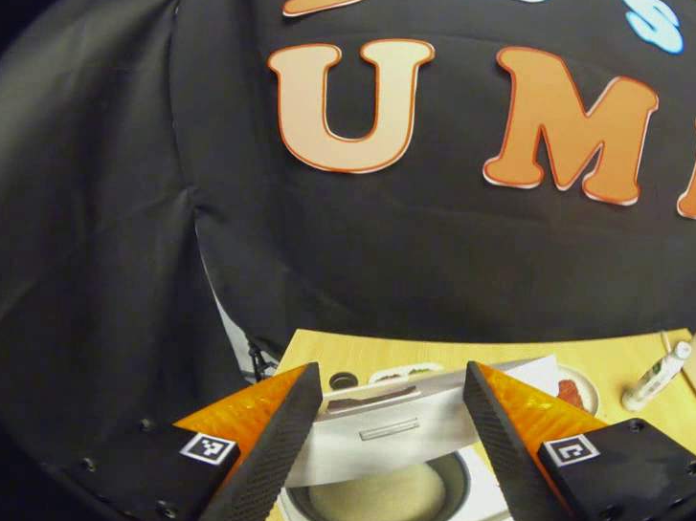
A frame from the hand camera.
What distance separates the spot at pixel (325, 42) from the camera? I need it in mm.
About 413 mm.
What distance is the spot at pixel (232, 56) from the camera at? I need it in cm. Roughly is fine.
About 48 cm.
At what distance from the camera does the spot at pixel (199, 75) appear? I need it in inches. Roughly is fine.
About 20 in.
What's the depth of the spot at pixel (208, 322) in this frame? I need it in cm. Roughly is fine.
About 83 cm.
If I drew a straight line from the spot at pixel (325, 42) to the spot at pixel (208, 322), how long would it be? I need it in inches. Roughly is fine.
About 33 in.
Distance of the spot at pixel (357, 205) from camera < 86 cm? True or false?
True.
